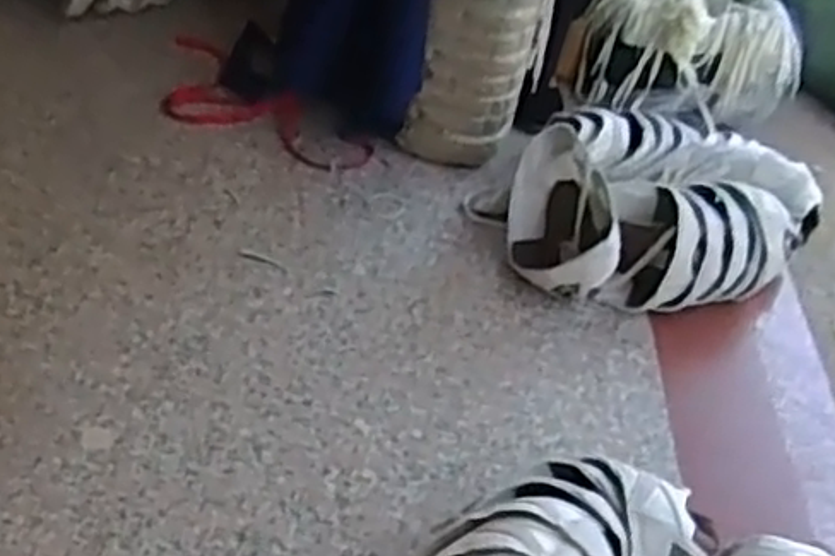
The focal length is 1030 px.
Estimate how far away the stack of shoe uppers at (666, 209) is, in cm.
135.2
